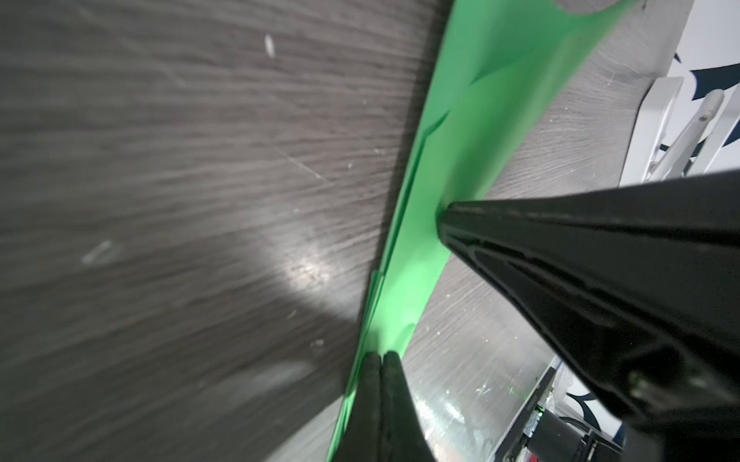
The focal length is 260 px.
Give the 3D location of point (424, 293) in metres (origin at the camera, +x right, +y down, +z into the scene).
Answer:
(0.018, 0.028, 0.106)

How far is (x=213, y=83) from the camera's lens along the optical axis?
43 millimetres

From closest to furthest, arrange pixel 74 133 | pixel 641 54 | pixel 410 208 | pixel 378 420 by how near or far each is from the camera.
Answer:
pixel 74 133, pixel 378 420, pixel 410 208, pixel 641 54

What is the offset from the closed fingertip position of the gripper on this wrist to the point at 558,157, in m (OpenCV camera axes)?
(0.117, -0.089, 0.073)

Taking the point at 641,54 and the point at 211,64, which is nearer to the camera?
the point at 211,64

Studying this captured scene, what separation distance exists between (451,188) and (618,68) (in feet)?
0.712

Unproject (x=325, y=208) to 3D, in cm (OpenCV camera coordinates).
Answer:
(-1.4, -0.3, 6.5)

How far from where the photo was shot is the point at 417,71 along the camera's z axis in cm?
7.1

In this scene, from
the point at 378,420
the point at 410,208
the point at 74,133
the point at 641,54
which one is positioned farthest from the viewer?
the point at 641,54

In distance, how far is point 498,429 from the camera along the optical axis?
0.311 m

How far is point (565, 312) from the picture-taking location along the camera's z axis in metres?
0.086

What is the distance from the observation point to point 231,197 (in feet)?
0.165

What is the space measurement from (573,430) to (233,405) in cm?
49.3

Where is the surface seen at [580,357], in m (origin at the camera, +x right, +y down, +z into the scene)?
(0.063, 0.040, 0.081)

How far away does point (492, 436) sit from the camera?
30.1 cm

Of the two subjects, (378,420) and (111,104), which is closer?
(111,104)

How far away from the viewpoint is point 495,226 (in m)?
0.080

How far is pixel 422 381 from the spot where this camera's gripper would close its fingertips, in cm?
5.2

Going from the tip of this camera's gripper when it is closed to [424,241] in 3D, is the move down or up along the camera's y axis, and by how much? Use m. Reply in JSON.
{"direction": "up", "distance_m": 0.044}

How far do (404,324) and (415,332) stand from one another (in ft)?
0.051

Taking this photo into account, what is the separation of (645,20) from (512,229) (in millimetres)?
281

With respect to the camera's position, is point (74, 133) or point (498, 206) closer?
point (74, 133)

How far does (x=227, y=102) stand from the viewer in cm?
4.6

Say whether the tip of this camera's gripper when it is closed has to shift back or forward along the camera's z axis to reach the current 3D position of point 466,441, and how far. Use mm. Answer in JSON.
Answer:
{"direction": "forward", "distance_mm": 130}

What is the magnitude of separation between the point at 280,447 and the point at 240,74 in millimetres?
96

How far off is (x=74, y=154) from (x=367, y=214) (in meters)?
0.056

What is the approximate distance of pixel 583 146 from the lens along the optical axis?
0.200m
